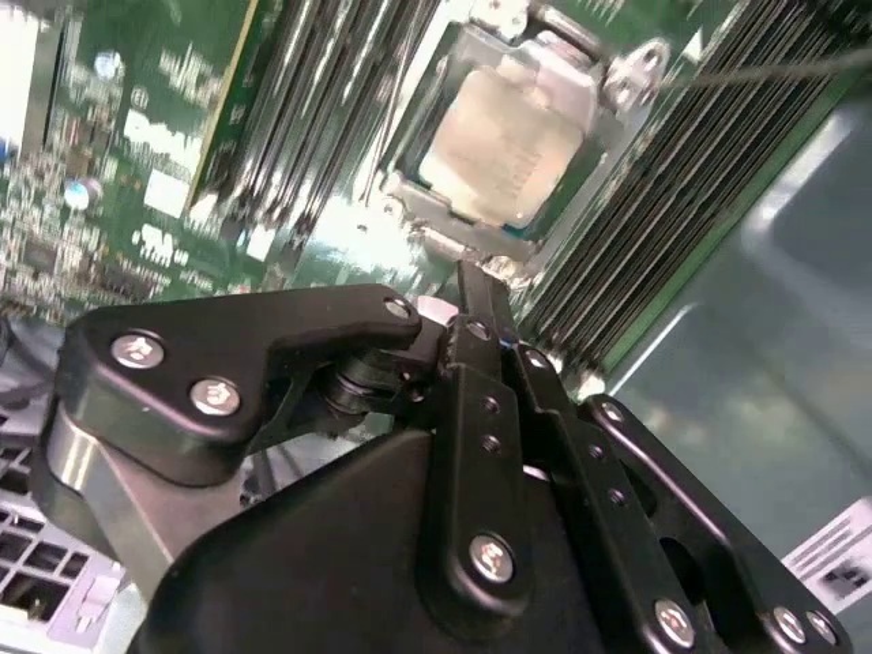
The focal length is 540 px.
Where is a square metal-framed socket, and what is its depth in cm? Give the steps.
Location: (522, 115)
Edges: (404, 84), (608, 172)
Size in the image = √((608 - 404)² + (172 - 84)²) = 222 px
Physical size ≈ 7.4 cm
Distance from the camera = focal length × physical size / size in the image = 540 × 7.4 / 222 = 18.0 cm
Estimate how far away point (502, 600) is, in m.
0.060
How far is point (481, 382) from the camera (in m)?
0.102
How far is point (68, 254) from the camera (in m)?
0.202
